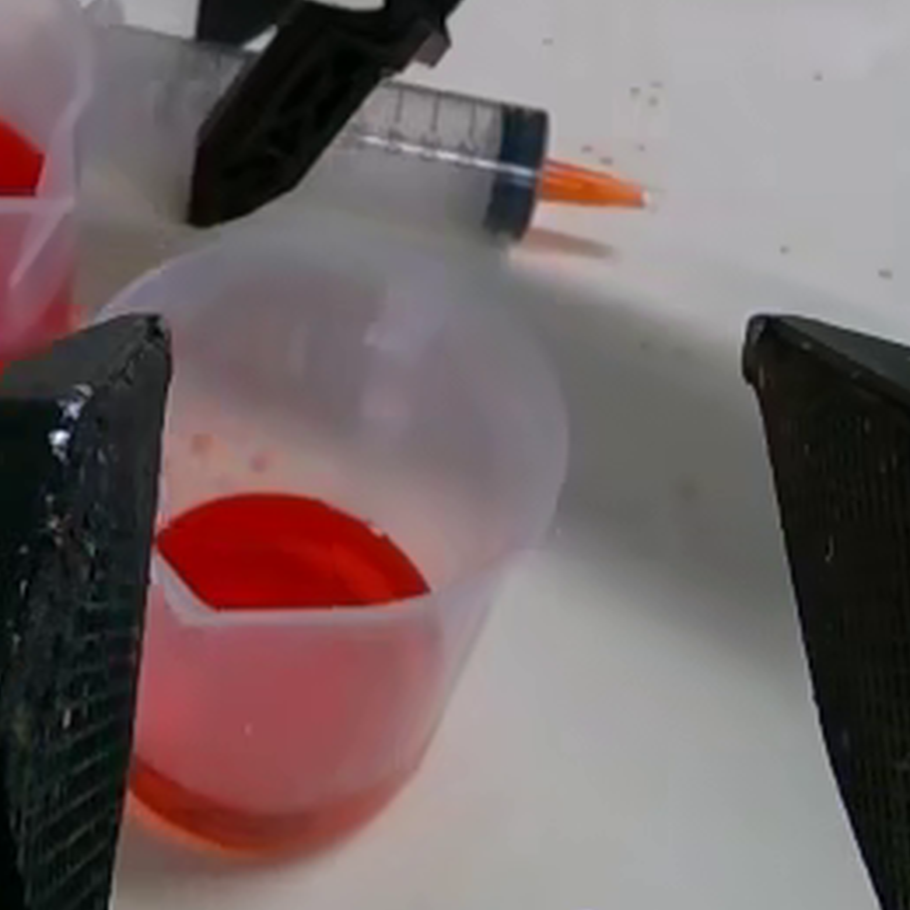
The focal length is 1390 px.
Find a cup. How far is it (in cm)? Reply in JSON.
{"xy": [337, 449], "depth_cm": 26.6}
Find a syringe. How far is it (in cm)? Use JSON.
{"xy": [421, 159], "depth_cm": 35.0}
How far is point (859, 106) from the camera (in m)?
0.45
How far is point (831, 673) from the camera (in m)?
0.09
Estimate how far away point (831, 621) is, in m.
0.09
